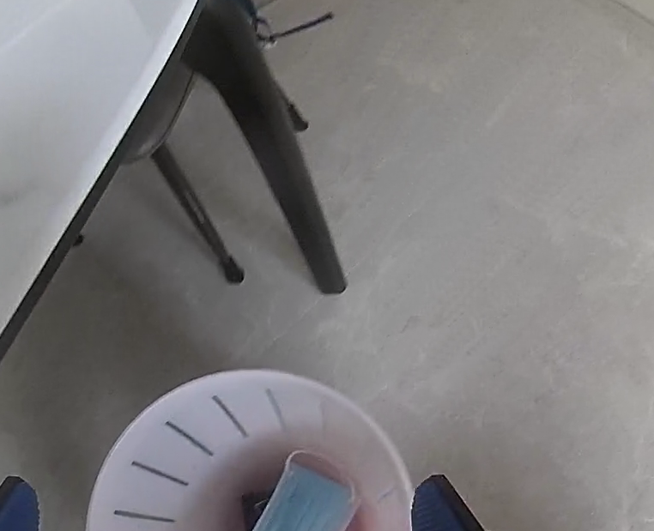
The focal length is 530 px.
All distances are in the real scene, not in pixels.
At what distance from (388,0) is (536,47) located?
45.4cm

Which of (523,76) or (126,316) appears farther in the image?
(523,76)

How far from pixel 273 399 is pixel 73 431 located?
0.70m

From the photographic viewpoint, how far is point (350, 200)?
1094 mm

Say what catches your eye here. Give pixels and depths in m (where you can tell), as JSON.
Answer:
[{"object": "dark chair", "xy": [156, 121]}, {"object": "bin", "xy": [140, 508], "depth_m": 0.396}]

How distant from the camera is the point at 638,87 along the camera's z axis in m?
1.20

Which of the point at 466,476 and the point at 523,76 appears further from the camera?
the point at 523,76

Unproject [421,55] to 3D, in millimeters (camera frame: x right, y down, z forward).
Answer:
(265, -553, 1304)

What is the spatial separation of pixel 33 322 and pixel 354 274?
711 millimetres

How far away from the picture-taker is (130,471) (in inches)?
14.95

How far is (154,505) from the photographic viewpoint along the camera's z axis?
41.9 centimetres

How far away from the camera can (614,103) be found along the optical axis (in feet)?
3.86

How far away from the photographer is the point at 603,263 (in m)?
0.97

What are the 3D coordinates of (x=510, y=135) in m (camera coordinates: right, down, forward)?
(0.426, -0.302, 1.143)

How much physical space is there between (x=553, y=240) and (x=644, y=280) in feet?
0.70

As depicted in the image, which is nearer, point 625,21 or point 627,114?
point 627,114

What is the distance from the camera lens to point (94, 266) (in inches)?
43.09

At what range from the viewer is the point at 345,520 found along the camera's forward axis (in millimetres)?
485
